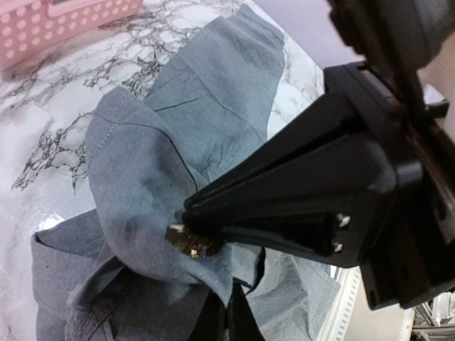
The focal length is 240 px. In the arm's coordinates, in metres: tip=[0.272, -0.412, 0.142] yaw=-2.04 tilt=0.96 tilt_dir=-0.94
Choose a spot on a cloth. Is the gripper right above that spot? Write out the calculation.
Cloth: pixel (202, 133)
Going straight down, the gripper lands at: (226, 292)
Error right in the image ≈ 0.047 m (measured in the arm's xy plane; from this camera angle, the point appears left of the landing spot)
Error up in the image ≈ 0.147 m
Image right, in the arm's axes = (cos(yaw), sin(yaw)) = (cos(-2.04), sin(-2.04)) = (-0.452, -0.892)
Image up, in the arm's axes = (-sin(yaw), cos(yaw)) = (0.892, -0.452)
Move = error right × image right + error up × image up = 0.047 × (-0.452, -0.892) + 0.147 × (0.892, -0.452) = (0.110, -0.108) m
New position = tip + move = (0.272, -0.412) + (0.110, -0.108) = (0.382, -0.520) m
Length of the move = √(0.110² + (-0.108)²) = 0.154 m
Lined up (within 0.02 m)? 0.154 ≥ 0.02, so no
